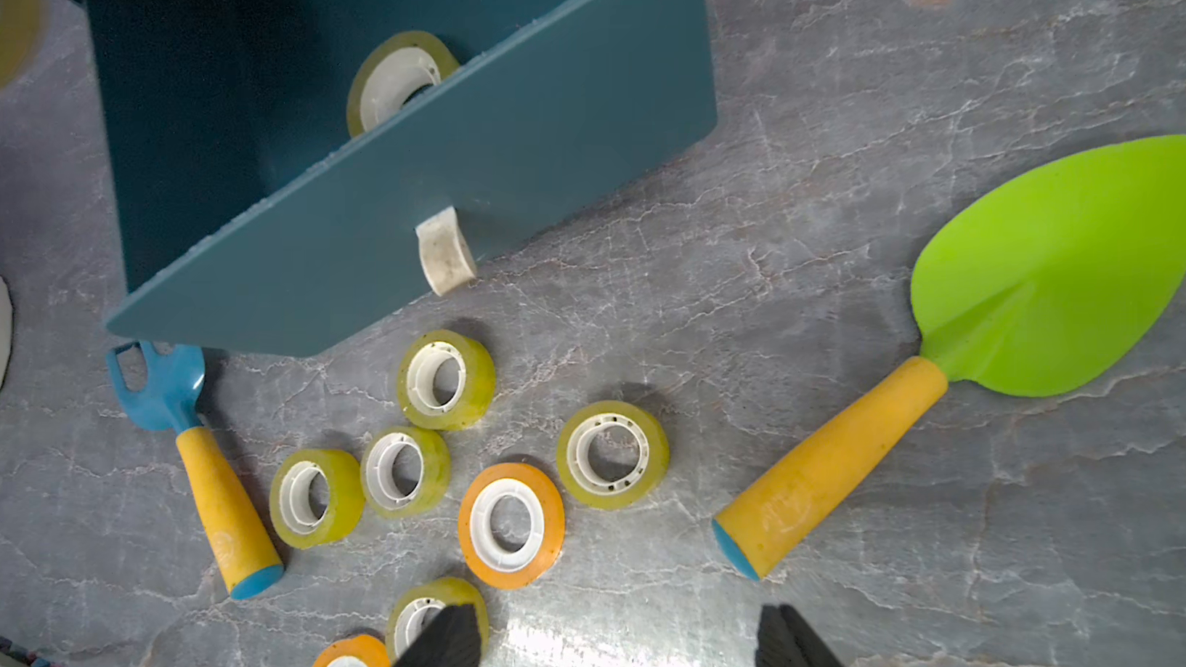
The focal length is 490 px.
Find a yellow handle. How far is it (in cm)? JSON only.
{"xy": [790, 500], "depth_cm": 17.4}
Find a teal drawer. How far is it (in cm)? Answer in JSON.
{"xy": [271, 212], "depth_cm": 12.2}
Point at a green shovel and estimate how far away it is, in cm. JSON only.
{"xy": [1052, 272], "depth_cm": 18.6}
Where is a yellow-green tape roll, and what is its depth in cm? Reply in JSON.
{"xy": [306, 530], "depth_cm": 26.0}
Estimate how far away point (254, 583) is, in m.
0.26
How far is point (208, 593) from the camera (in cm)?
29.2
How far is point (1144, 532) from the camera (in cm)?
17.2
